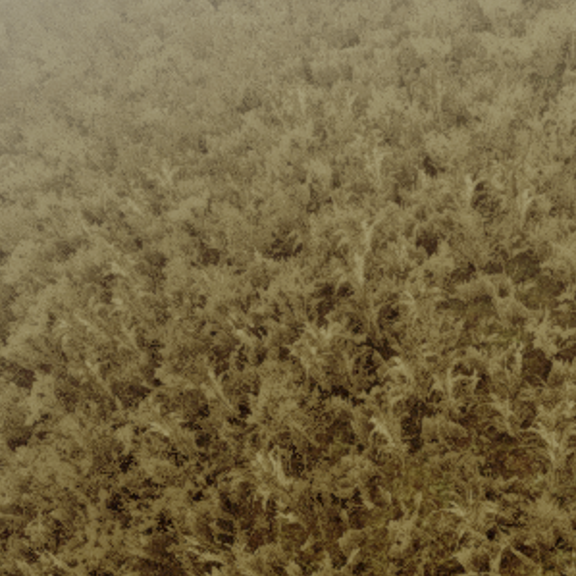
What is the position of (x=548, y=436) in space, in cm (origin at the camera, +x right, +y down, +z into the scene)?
(174, 99, 399)

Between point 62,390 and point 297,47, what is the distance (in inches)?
218

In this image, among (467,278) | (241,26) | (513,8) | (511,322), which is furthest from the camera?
(241,26)

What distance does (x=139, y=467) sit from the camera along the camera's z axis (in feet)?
16.8

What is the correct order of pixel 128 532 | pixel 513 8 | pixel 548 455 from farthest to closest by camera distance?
pixel 513 8 → pixel 128 532 → pixel 548 455

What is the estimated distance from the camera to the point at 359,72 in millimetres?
7883

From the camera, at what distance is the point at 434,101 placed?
6.67m

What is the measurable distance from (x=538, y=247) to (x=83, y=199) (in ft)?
18.5

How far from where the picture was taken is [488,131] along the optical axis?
19.6ft

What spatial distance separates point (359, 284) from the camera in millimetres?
5484

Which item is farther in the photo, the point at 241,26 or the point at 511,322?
the point at 241,26

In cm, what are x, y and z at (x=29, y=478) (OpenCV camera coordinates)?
(-234, 175, 576)

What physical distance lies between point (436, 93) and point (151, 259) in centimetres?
371

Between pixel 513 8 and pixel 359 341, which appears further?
pixel 513 8

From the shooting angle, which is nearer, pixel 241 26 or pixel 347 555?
pixel 347 555

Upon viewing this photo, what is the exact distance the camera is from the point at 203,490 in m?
4.79

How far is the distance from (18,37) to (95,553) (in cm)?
1238

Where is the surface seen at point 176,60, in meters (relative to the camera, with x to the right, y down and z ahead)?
(-1.72, -3.56, 9.85)

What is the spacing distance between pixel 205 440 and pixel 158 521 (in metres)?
0.93

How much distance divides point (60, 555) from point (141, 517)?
28.3 inches

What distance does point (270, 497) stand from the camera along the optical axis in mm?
4543

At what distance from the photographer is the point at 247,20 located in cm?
978

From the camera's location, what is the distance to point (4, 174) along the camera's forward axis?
31.3 ft
